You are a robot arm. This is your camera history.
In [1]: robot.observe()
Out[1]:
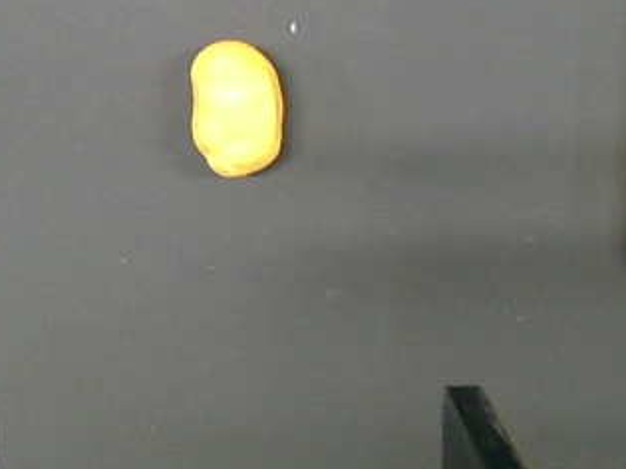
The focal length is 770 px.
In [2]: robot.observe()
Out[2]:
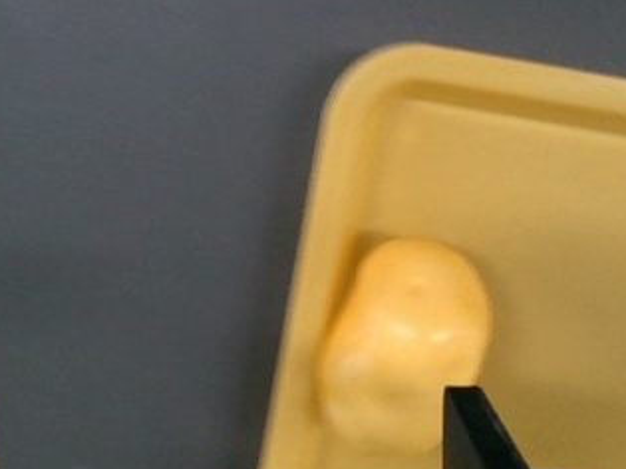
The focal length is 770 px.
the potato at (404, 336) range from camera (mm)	311
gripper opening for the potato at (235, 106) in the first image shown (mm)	63
